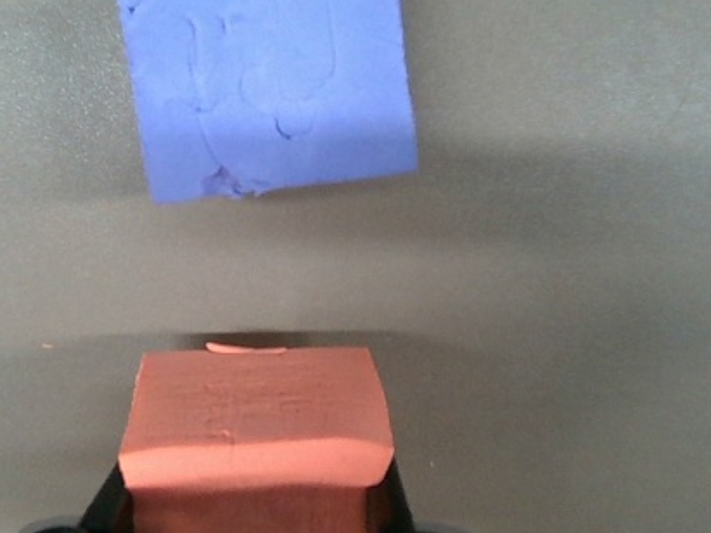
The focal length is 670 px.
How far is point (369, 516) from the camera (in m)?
0.139
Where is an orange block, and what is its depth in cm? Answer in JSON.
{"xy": [253, 452], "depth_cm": 13.5}
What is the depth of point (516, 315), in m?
0.221
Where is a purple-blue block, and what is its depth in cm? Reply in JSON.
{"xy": [262, 19], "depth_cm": 14.5}
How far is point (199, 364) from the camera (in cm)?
17.3
